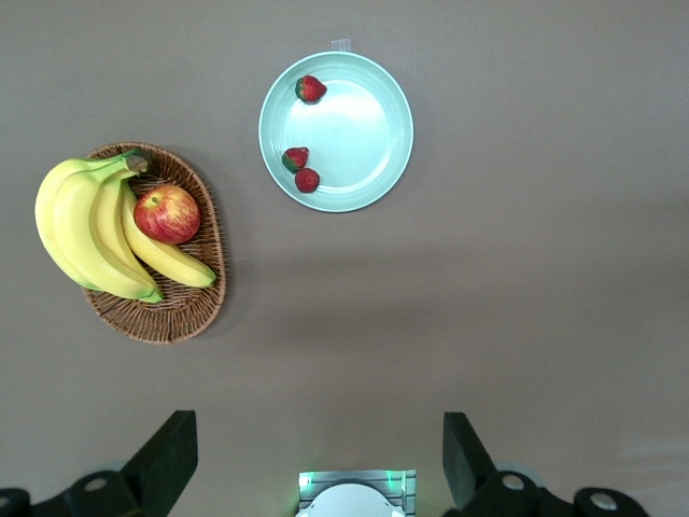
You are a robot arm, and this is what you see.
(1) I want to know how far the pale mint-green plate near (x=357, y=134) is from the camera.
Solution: That's 55.0 cm.
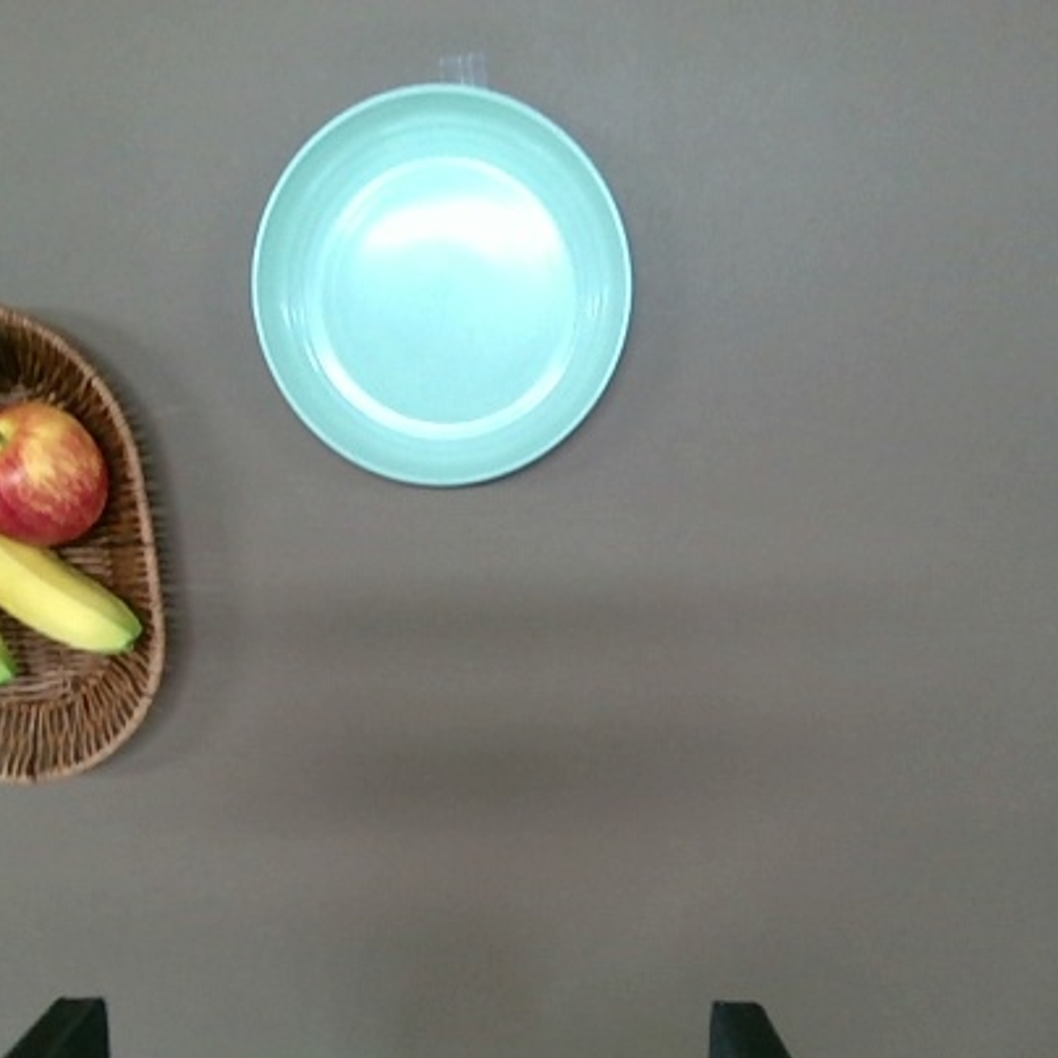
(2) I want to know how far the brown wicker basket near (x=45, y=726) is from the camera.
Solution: That's 61.4 cm.
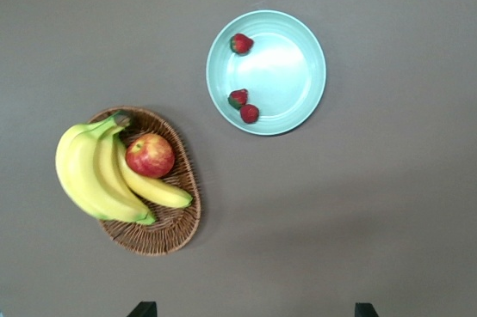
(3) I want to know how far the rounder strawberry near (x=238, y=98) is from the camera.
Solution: That's 55.4 cm.
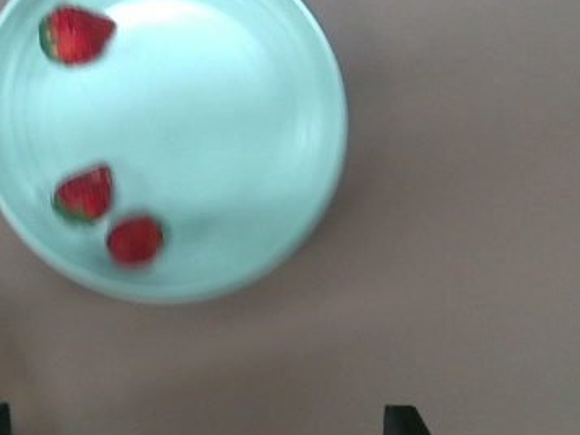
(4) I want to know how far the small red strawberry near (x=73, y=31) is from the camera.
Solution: That's 31.9 cm.
